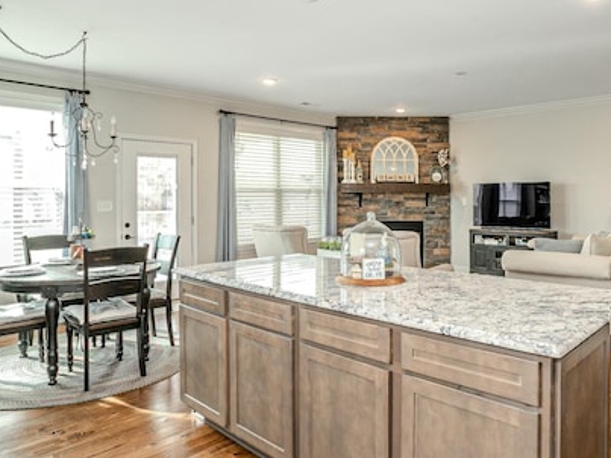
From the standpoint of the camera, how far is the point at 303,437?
228 cm

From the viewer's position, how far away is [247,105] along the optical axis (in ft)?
23.3

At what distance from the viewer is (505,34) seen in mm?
3907

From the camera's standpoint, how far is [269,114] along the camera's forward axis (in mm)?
7390

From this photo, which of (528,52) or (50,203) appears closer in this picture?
(528,52)

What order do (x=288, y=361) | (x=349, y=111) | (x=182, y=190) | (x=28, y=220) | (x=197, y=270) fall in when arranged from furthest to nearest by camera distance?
(x=349, y=111) → (x=182, y=190) → (x=28, y=220) → (x=197, y=270) → (x=288, y=361)

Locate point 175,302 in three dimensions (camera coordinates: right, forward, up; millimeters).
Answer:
(-1554, 6229, -872)

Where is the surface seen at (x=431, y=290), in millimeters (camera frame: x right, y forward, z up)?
(569, 2231, -273)

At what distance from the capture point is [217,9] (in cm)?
352

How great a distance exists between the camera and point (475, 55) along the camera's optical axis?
4557 millimetres

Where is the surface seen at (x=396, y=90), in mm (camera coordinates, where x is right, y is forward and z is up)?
(1157, 6165, 1759)

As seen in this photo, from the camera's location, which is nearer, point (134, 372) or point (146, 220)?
point (134, 372)

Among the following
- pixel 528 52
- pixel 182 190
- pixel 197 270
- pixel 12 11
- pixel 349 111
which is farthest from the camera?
pixel 349 111

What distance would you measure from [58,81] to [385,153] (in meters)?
4.90

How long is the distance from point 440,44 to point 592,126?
12.2ft

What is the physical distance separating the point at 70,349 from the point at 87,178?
7.56 feet

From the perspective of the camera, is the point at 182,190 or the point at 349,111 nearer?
the point at 182,190

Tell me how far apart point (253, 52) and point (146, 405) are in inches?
120

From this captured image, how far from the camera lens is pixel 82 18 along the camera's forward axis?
373cm

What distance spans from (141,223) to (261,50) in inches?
107

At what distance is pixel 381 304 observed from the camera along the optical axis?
6.57 feet

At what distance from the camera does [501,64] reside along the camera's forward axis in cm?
486

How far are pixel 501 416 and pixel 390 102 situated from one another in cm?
593
